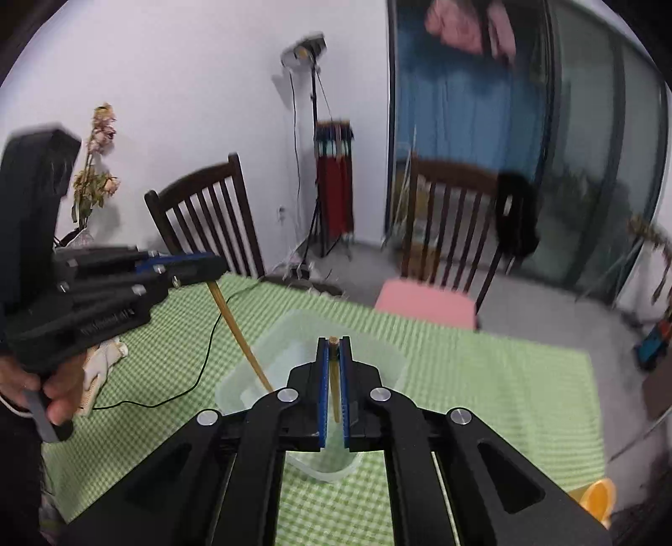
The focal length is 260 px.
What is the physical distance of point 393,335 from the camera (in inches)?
18.21

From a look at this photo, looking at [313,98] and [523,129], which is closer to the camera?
[313,98]

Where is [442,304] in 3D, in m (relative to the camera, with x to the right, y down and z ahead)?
(0.397, 0.093, 0.881)

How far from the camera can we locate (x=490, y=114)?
1881 mm

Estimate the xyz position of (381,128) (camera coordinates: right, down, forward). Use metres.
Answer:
(0.303, -0.948, 1.420)

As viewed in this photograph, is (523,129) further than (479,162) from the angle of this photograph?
No

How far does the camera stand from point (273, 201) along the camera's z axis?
1492 mm

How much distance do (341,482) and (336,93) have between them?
1.721 m

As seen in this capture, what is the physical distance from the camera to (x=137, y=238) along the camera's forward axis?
0.745 meters

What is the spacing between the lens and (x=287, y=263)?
1715 millimetres

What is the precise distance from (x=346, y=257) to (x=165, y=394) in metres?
1.701

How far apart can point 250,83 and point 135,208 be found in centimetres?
85.7

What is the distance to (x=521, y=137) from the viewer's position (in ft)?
5.965

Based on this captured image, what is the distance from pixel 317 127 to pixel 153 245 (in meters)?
1.076

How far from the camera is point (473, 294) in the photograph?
1.586 meters

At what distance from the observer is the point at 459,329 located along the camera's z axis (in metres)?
0.461

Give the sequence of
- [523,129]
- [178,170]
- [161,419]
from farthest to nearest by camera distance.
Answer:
[523,129] → [178,170] → [161,419]
